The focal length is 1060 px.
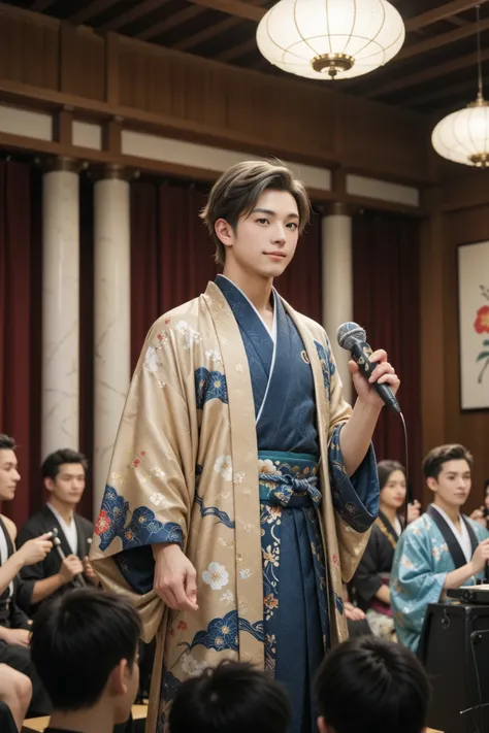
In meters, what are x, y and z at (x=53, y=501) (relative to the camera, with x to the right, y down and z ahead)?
(-0.92, 0.65, 5.09)

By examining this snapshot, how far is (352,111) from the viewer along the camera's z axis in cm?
707

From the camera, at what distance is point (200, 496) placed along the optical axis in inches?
82.3

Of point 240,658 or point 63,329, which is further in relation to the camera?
point 63,329

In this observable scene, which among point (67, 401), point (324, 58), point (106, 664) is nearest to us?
point (106, 664)

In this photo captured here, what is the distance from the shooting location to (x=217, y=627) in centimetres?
204

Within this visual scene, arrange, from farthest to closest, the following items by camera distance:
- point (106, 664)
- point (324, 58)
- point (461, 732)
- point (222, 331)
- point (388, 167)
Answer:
1. point (388, 167)
2. point (324, 58)
3. point (461, 732)
4. point (222, 331)
5. point (106, 664)

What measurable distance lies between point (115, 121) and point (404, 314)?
2.72m

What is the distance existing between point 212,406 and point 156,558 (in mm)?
316

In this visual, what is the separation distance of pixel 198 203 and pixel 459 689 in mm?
3759

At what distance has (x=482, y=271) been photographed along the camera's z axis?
737 centimetres

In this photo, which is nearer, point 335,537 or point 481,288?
point 335,537

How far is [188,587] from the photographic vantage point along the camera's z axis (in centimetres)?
196

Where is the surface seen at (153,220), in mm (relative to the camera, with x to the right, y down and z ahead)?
(-558, -896, 6500)

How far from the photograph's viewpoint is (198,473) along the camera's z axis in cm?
212

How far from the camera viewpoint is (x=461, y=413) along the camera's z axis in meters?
7.43

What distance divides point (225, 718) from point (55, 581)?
3238 millimetres

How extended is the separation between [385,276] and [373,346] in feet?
1.73

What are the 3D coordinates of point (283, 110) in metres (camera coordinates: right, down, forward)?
(0.24, -1.61, 6.68)

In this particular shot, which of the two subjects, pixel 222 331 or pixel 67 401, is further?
pixel 67 401

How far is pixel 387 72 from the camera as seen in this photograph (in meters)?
6.79

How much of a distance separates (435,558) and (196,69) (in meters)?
3.32

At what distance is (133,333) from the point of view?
632 centimetres
